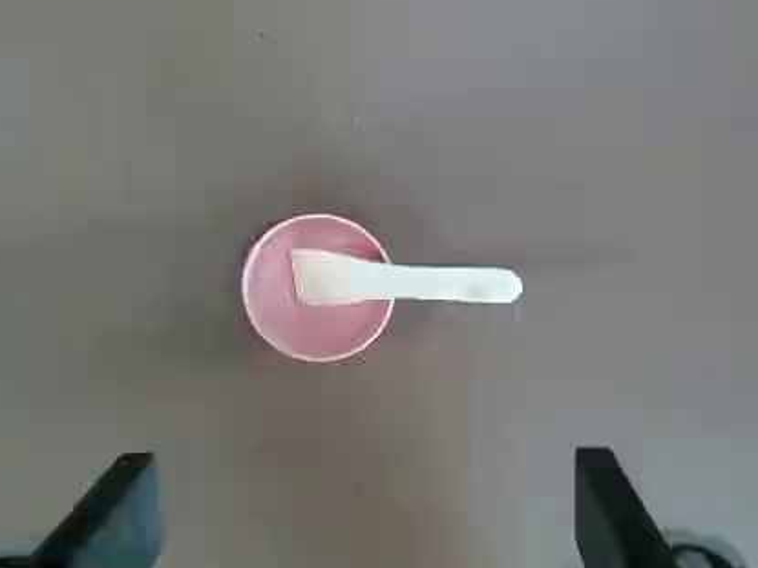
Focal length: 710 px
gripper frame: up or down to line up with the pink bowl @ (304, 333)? The gripper should go down.
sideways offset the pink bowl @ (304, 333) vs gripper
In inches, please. 3 inches to the left, approximately.
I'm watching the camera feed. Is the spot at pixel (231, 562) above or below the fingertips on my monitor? In the photo, the spot at pixel (231, 562) is below the fingertips.
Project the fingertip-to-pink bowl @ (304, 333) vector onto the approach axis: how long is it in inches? 16 inches more.
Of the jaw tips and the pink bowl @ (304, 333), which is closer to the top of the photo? The pink bowl @ (304, 333) is nearer the top of the photo than the jaw tips.
